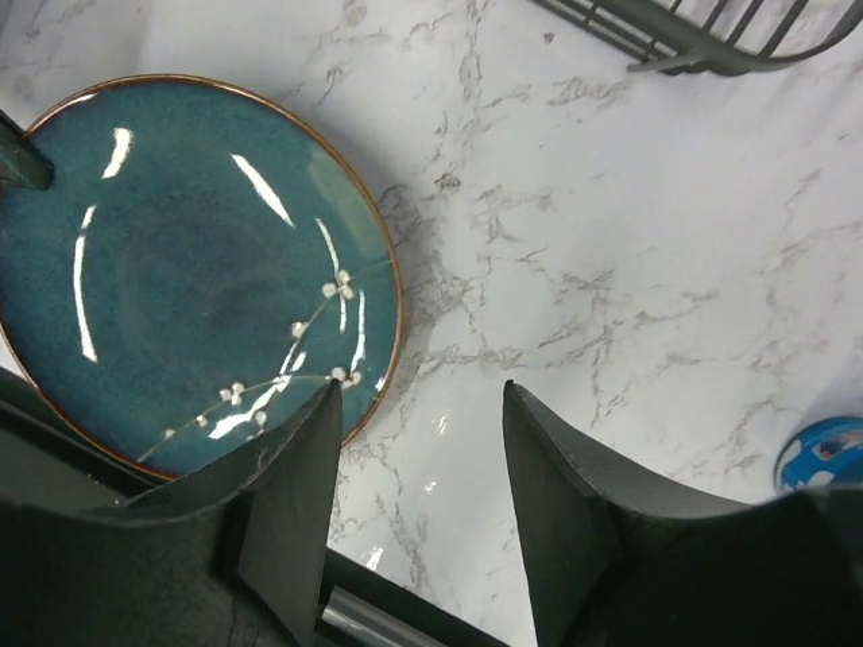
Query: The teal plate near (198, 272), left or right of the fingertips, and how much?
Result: About 4.7 in left, I think.
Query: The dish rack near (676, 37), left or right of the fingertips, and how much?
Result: About 4.6 in right, I think.
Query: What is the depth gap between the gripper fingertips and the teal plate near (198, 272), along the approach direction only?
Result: Close to 4.8 in.
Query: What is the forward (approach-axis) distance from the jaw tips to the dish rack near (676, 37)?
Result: About 7.0 in along the axis.
